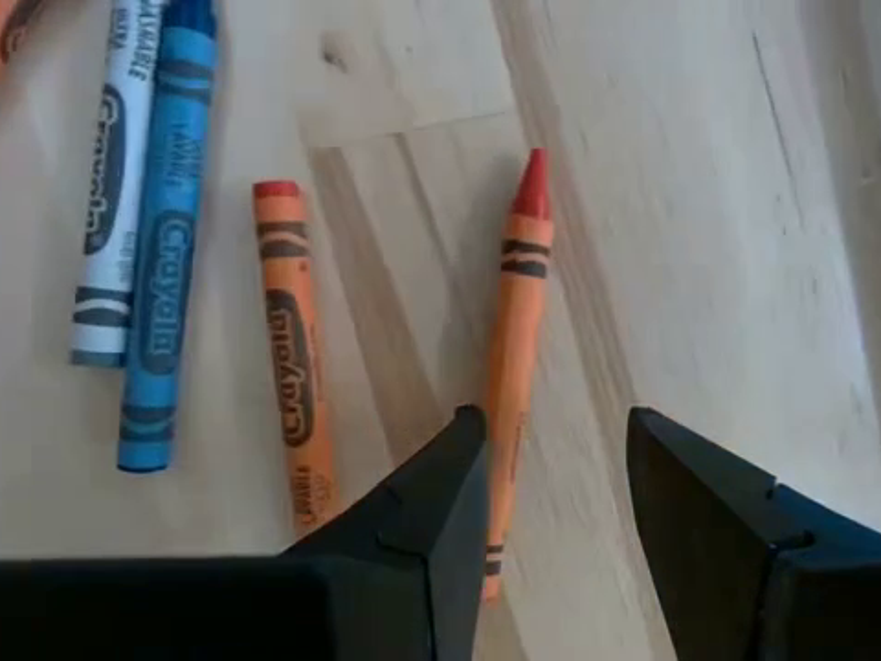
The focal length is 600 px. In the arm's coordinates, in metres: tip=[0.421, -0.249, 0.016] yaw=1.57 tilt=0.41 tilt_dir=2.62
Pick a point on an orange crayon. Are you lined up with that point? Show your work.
Orange crayon: at (514, 349)
Where the gripper would land: (545, 416)
Error right in the picture ≈ -0.009 m
Error up in the picture ≈ 0.014 m
Picture right, in the arm's axes = (cos(yaw), sin(yaw)) = (cos(1.57), sin(1.57)) = (0.001, 1.000)
Picture up, in the arm's axes = (-sin(yaw), cos(yaw)) = (-1.000, 0.001)
Move = error right × picture right + error up × picture up = -0.009 × (0.001, 1.000) + 0.014 × (-1.000, 0.001) = (-0.014, -0.009) m
Target = tip + move = (0.421, -0.249) + (-0.014, -0.009) = (0.407, -0.258) m
Distance to move = √((-0.014)² + (-0.009)²) = 0.017 m
Lined up (within 0.02 m)? 0.017 < 0.02, so yes
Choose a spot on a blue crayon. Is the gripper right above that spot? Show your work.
Blue crayon: at (162, 259)
Where the gripper would land: (545, 416)
Error right in the picture ≈ -0.072 m
Error up in the picture ≈ 0.030 m
Picture right, in the arm's axes = (cos(yaw), sin(yaw)) = (cos(1.57), sin(1.57)) = (0.001, 1.000)
Picture up, in the arm's axes = (-sin(yaw), cos(yaw)) = (-1.000, 0.001)
Move = error right × picture right + error up × picture up = -0.072 × (0.001, 1.000) + 0.030 × (-1.000, 0.001) = (-0.030, -0.072) m
Target = tip + move = (0.421, -0.249) + (-0.030, -0.072) = (0.391, -0.321) m
Distance to move = √((-0.030)² + (-0.072)²) = 0.078 m
Lined up (within 0.02 m)? 0.078 ≥ 0.02, so no
